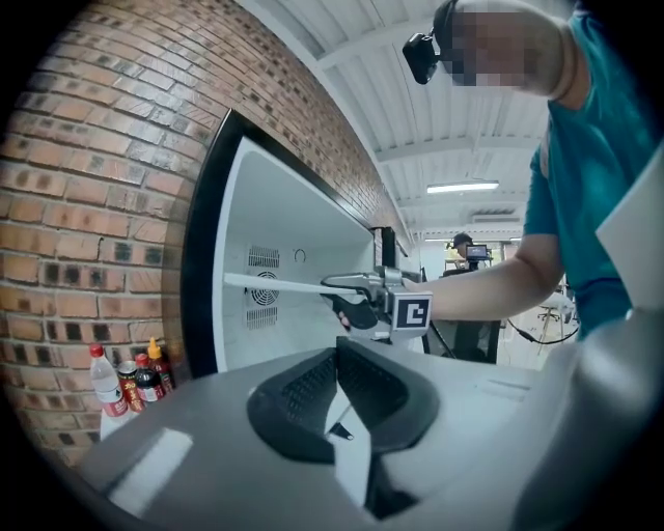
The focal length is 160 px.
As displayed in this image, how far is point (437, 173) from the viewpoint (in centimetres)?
214.5

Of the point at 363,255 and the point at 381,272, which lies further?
the point at 363,255

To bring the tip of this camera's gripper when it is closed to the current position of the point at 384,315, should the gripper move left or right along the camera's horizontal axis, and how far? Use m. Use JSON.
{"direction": "right", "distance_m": 0.065}

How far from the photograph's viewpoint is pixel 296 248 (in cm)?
43.6

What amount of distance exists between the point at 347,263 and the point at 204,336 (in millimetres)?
373

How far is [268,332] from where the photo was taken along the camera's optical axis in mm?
352

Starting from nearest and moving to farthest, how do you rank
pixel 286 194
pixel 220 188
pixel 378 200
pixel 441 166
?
pixel 220 188 → pixel 286 194 → pixel 378 200 → pixel 441 166

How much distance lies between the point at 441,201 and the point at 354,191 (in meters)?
2.748

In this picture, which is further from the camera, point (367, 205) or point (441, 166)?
point (441, 166)

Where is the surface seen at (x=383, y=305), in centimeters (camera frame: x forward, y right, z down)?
(21.9, 7.1, 6.0)

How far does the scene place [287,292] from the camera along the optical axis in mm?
410

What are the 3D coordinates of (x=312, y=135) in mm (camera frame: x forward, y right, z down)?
(706, -117, -702)

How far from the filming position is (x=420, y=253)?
14.462ft

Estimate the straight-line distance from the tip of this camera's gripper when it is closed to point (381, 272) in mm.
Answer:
181

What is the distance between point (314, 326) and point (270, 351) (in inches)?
6.98

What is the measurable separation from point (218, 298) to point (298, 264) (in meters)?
0.352

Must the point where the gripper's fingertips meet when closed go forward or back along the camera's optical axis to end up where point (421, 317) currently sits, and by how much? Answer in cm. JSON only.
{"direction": "forward", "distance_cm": 8.0}

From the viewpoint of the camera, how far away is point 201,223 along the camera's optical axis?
0.274 ft

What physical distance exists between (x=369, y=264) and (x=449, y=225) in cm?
426.9

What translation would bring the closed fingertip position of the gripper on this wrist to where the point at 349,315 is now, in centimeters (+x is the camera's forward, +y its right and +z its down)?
(13.2, 1.6, 2.9)

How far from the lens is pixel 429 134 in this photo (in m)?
1.445

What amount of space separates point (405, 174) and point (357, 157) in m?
1.605

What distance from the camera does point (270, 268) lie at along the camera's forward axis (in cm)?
36.1

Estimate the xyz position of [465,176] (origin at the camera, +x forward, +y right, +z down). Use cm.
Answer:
(202.4, 225.6, -151.2)

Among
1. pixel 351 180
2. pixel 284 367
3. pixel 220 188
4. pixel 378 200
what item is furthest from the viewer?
pixel 378 200

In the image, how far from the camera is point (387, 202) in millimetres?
2203

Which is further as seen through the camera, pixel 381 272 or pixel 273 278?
pixel 273 278
